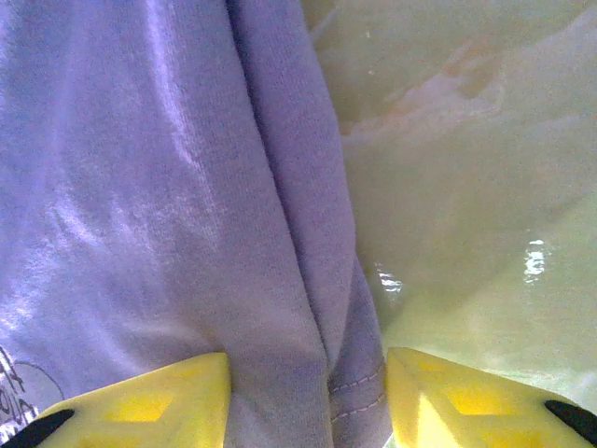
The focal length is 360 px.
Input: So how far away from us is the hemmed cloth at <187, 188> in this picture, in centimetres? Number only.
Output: 8.3
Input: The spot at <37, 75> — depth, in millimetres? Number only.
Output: 94
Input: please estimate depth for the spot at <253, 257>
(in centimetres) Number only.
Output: 8.4
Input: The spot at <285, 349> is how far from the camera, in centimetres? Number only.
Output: 9.1
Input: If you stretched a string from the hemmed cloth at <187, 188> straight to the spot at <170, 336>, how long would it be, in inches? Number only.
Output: 1.8
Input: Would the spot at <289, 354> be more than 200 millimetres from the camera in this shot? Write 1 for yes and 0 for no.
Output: 0
